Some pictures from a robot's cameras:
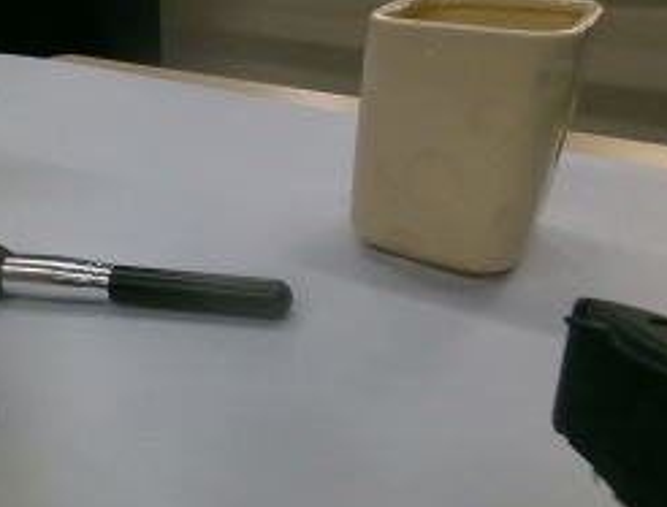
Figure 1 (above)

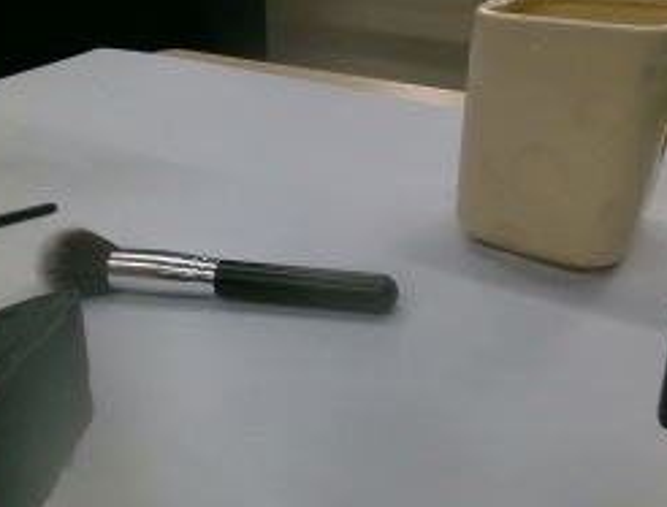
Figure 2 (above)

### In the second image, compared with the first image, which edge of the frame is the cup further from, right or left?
left

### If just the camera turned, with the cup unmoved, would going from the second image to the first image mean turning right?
yes

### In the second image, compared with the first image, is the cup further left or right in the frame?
right

